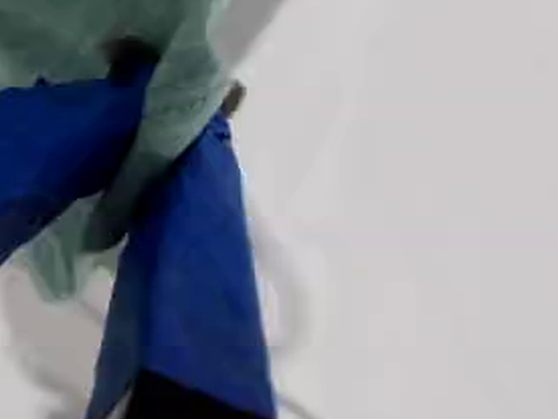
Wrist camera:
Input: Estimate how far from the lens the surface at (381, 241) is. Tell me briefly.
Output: Looks like 23.7 cm.
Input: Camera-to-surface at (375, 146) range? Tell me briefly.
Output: Depth: 22.2 cm.
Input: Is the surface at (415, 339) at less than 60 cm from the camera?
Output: Yes.
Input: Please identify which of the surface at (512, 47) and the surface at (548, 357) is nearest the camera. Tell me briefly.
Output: The surface at (512, 47) is the nearer one.
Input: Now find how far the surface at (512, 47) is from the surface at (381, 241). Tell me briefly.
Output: Best guess: 5.6 cm.
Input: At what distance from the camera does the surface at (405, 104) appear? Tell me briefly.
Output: Maybe 21.5 cm.
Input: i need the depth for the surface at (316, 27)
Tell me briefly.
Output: I'd estimate 20.7 cm.
